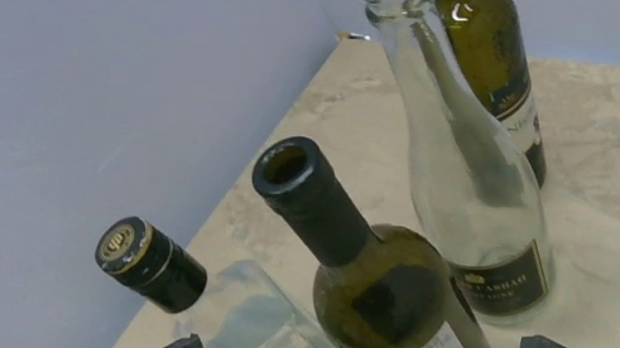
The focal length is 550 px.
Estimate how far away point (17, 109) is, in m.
0.504
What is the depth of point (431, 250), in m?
0.285
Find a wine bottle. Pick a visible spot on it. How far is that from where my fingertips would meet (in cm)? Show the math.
Where the fingertips would meet: pixel (360, 347), depth: about 14.6 cm
Wine bottle: pixel (398, 324), depth: about 26.3 cm
Ahead = object depth - fingertip depth = 26.3 - 14.6 = 11.7 cm
Right of the fingertips: about 1.6 cm
Down from the fingertips: about 1.8 cm
Straight-line distance = sqrt(ahead^2 + right^2 + down^2) = sqrt(11.7^2 + 1.6^2 + 1.8^2) = 11.9 cm
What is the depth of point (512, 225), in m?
0.341
